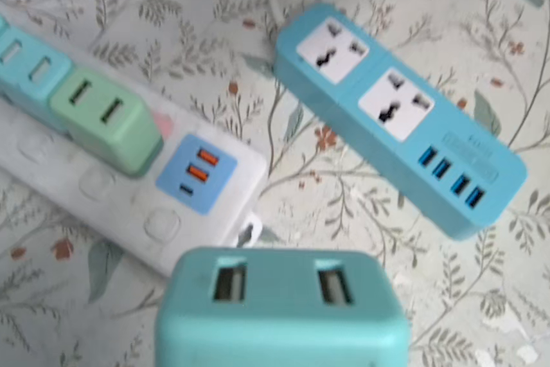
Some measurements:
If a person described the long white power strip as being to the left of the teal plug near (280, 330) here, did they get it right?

Yes

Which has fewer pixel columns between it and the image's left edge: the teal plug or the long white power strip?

The long white power strip

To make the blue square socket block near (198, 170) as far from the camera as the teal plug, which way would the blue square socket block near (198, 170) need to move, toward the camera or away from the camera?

Toward the camera

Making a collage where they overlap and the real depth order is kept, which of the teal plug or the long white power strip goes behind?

The long white power strip

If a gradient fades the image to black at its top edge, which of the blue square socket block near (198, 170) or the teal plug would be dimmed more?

The blue square socket block

